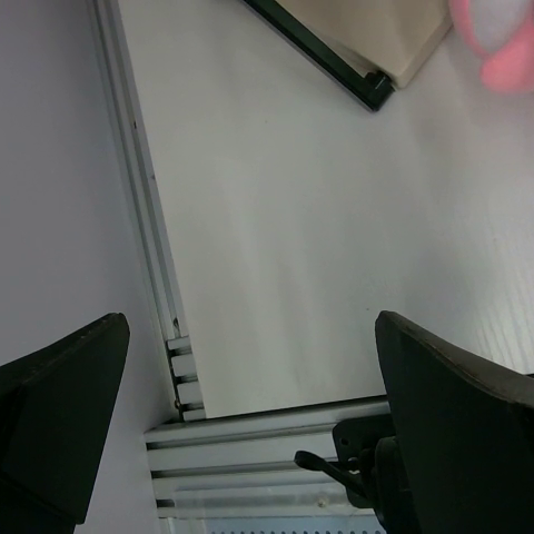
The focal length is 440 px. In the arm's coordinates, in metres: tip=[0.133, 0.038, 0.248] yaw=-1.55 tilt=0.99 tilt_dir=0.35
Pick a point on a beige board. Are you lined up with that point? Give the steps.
Beige board: at (391, 36)
Where the gripper would land if lowered vertically: (380, 302)
Error right in the picture ≈ 0.018 m
Error up in the picture ≈ 0.208 m
Picture right, in the arm's axes = (cos(yaw), sin(yaw)) = (cos(-1.55), sin(-1.55)) = (0.021, -1.000)
Picture up, in the arm's axes = (-sin(yaw), cos(yaw)) = (1.000, 0.021)
Move = error right × picture right + error up × picture up = 0.018 × (0.021, -1.000) + 0.208 × (1.000, 0.021) = (0.208, -0.014) m
New position = tip + move = (0.133, 0.038) + (0.208, -0.014) = (0.341, 0.024) m
Distance to move = √(0.208² + (-0.014)²) = 0.208 m
Lined up (within 0.02 m)? 0.208 ≥ 0.02, so no
